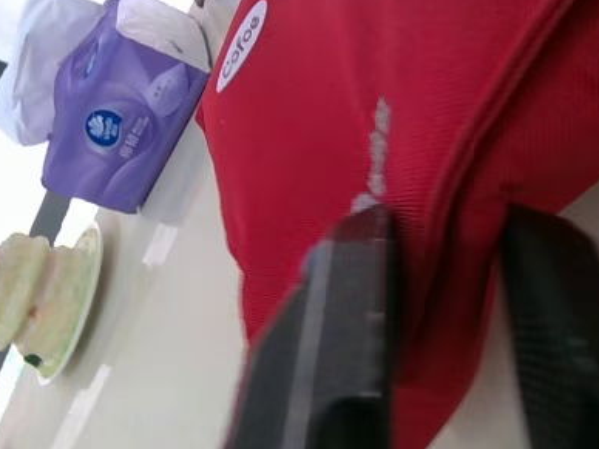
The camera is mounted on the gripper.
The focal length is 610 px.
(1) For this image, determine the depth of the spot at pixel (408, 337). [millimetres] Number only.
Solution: 87
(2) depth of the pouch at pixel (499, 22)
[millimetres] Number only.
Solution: 77
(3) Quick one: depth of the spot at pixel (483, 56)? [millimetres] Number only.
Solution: 78
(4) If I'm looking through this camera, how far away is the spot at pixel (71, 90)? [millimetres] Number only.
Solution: 380
